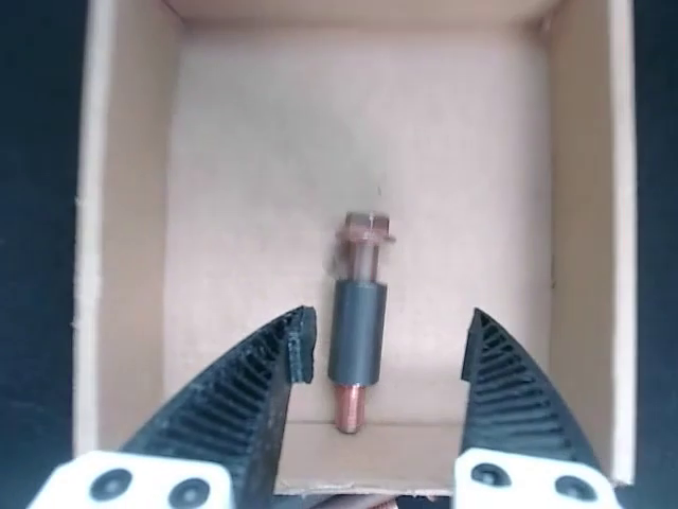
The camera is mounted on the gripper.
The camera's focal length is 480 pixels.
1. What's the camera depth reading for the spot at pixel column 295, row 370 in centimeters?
12.1 cm.
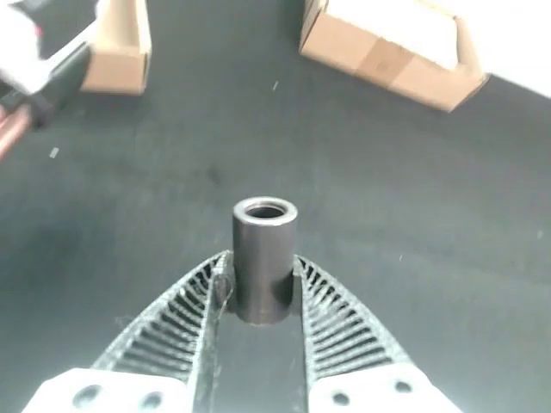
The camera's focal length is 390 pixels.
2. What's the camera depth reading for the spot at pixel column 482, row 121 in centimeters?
43.4 cm.
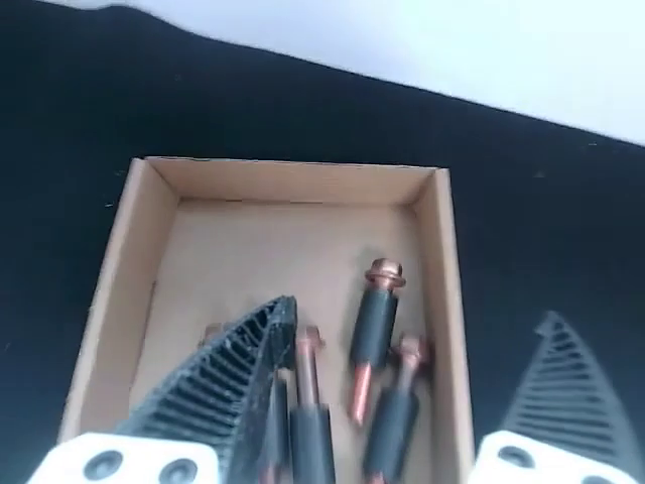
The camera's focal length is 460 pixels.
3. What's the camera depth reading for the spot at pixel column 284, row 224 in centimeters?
25.2 cm.
